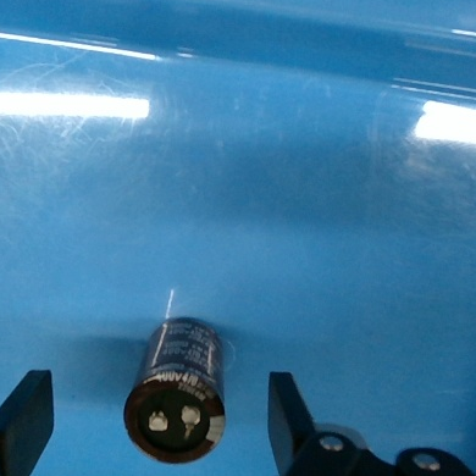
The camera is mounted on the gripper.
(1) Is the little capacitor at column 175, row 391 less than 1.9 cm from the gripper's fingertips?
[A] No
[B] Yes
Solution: A
